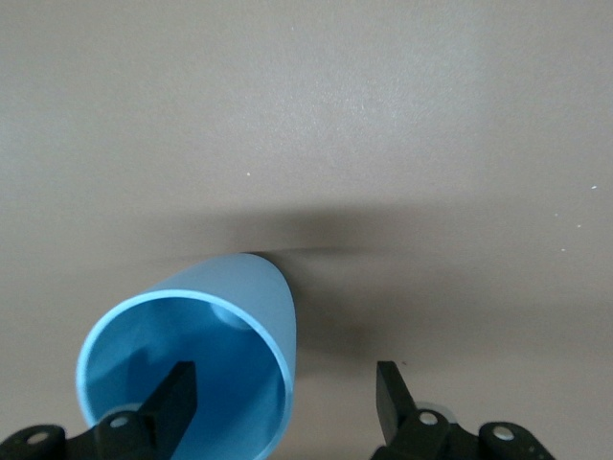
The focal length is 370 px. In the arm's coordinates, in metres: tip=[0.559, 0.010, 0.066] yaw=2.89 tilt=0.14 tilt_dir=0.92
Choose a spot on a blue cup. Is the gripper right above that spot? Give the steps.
Blue cup: pixel (215, 323)
Going straight down, the gripper lands at: (286, 374)
Gap right in the image ≈ -0.052 m
Gap up in the image ≈ -0.007 m, ignoring height (the point only appears above the landing spot because of the viewpoint)
Image right, in the arm's axes = (cos(yaw), sin(yaw)) = (cos(2.89), sin(2.89)) = (-0.969, 0.249)
Image up, in the arm's axes = (-sin(yaw), cos(yaw)) = (-0.249, -0.969)
Move = gap right × image right + gap up × image up = -0.052 × (-0.969, 0.249) + (-0.007) × (-0.249, -0.969) = (0.052, -0.006) m
New position = tip + move = (0.559, 0.010) + (0.052, -0.006) = (0.611, 0.004) m
Length of the move = √(0.052² + (-0.006)²) = 0.052 m
Lined up (within 0.02 m)? 0.052 ≥ 0.02, so no
